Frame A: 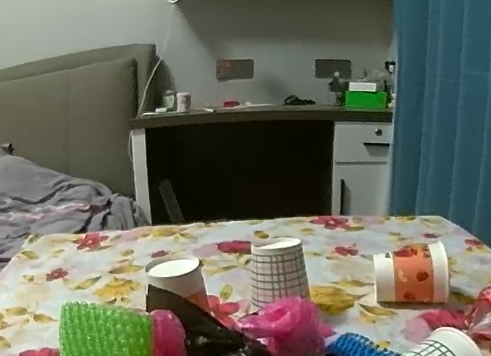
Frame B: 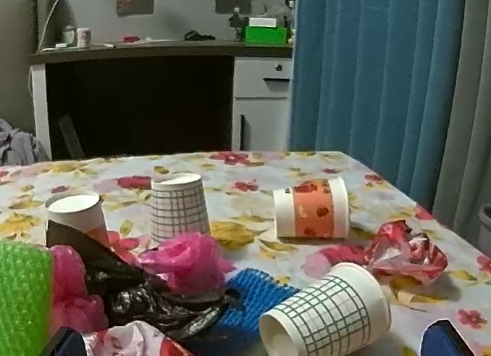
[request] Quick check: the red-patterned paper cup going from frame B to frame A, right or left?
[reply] right
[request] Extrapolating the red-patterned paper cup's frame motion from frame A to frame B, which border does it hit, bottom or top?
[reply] top
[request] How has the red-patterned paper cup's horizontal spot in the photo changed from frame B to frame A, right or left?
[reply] right
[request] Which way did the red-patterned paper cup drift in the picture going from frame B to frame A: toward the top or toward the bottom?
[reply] toward the bottom
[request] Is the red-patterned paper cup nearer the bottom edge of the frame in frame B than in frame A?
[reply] no
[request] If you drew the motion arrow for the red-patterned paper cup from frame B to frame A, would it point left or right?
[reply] right
